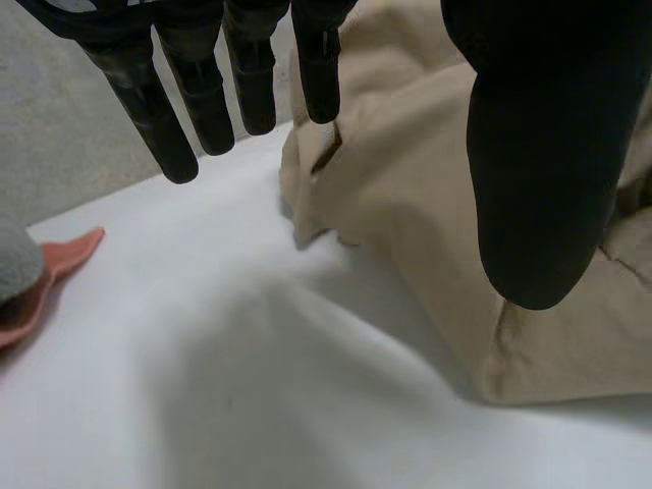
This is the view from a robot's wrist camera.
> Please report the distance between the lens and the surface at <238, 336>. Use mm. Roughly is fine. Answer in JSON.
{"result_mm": 194}
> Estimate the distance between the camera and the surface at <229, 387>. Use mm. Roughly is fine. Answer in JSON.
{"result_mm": 165}
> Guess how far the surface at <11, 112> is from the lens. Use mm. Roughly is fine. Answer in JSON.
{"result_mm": 493}
